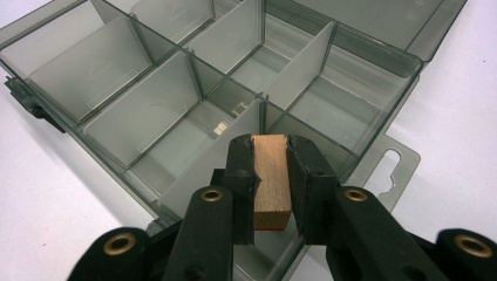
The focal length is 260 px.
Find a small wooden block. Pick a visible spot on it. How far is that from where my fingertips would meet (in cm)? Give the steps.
Where the fingertips would meet: at (268, 154), depth ~ 11.2 cm
Small wooden block: at (273, 200), depth ~ 8.4 cm
Forward = object depth - fingertip depth = 8.4 - 11.2 = -2.8 cm
Right of the fingertips ~ 0.0 cm
Down from the fingertips ~ 1.4 cm
Total distance = sqrt(forward**2 + right**2 + down**2) = sqrt((-2.8)**2 + 0.0**2 + 1.4**2) = 3.1 cm
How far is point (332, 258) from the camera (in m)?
0.070
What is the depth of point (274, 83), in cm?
11.7
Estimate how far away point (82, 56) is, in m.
0.138
